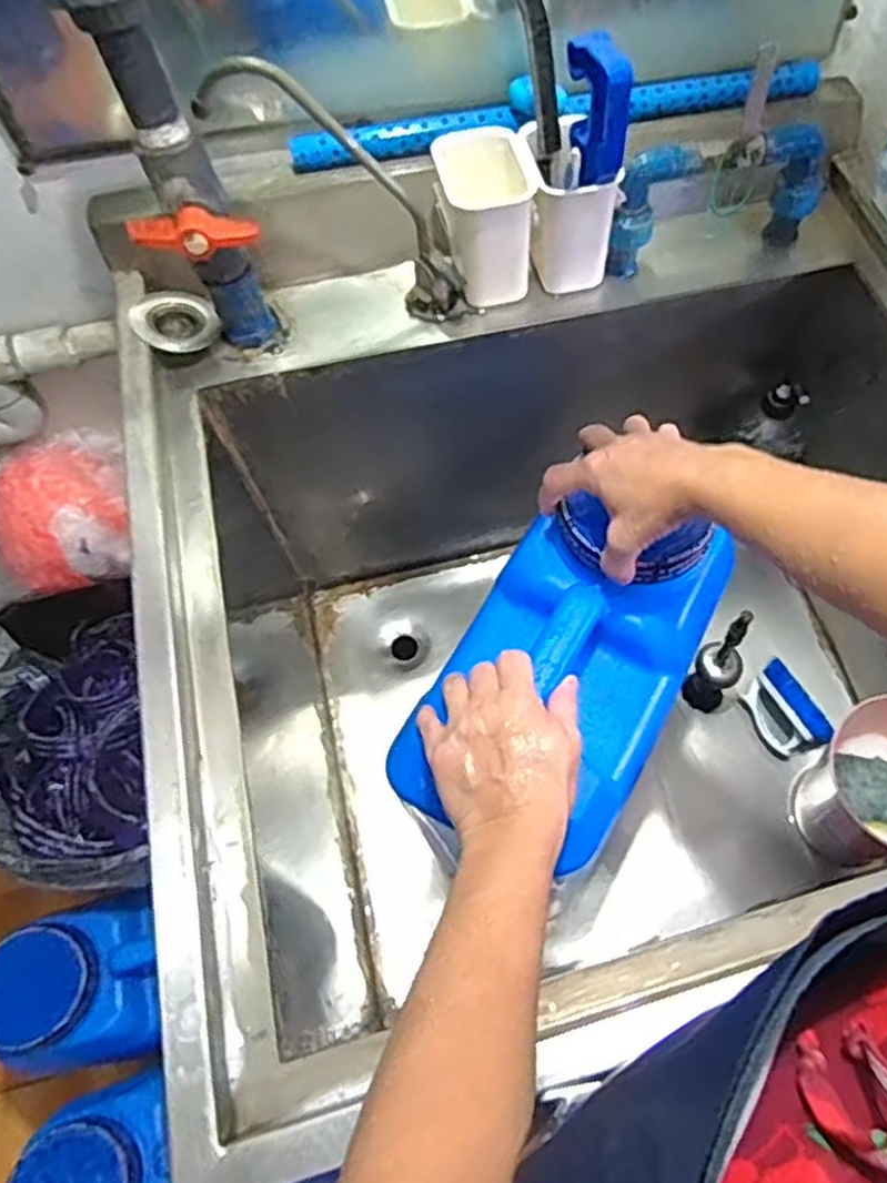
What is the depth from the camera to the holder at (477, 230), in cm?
68.4
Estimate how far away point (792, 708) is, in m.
0.90
